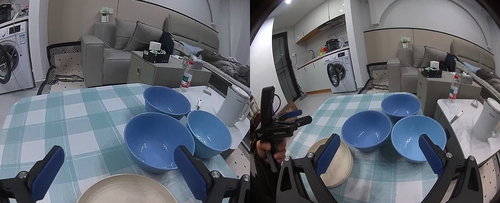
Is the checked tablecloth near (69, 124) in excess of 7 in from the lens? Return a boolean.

true

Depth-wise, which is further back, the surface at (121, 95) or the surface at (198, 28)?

surface at (198, 28)

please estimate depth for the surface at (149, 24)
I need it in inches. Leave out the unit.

77.0

